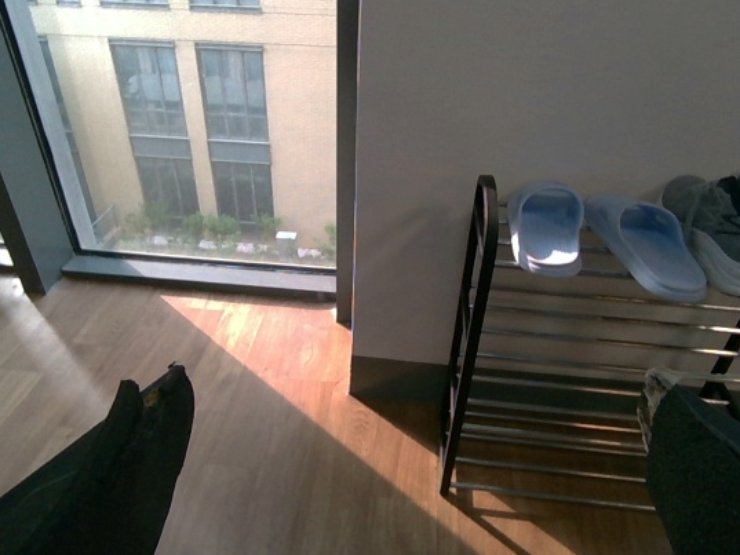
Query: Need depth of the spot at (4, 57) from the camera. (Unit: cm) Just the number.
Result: 123.1
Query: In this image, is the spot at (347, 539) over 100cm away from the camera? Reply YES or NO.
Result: NO
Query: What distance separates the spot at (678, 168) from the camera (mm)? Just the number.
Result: 781
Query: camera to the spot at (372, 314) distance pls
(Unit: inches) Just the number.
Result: 41.3
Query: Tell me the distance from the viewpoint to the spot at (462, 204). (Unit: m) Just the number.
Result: 0.873
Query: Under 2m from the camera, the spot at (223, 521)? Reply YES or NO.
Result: YES
